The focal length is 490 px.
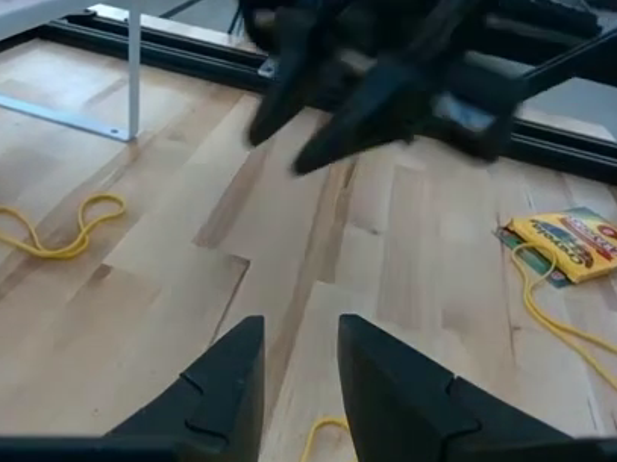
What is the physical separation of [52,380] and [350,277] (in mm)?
195

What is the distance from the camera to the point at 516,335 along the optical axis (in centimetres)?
32.8

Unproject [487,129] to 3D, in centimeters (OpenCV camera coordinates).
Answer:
(9.0, -5.1, 26.1)

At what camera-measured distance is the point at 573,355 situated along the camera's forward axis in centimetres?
32.6

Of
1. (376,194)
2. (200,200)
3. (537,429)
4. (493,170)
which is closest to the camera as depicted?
(537,429)

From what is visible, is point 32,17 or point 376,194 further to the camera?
point 376,194

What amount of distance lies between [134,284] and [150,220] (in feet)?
0.216

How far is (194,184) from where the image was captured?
1.283 ft

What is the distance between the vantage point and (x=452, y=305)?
0.340 m

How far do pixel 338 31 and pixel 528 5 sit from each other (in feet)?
2.248

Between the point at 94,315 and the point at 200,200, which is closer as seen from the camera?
the point at 94,315

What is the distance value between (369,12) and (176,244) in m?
0.185

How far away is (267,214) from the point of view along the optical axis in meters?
0.379

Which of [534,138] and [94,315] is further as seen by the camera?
[534,138]

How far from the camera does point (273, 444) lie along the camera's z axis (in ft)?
0.752

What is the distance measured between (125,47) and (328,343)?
0.459m

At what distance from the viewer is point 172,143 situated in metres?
0.438

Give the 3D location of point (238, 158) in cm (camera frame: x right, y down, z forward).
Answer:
(-6.3, -6.5, 43.8)

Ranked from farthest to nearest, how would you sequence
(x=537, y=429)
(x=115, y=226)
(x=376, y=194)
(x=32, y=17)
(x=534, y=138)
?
1. (x=534, y=138)
2. (x=376, y=194)
3. (x=115, y=226)
4. (x=32, y=17)
5. (x=537, y=429)

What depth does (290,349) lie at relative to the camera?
278 mm

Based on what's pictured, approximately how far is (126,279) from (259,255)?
91 mm

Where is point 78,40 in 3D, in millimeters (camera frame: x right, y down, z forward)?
(-279, -231, 574)

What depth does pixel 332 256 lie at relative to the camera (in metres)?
0.353
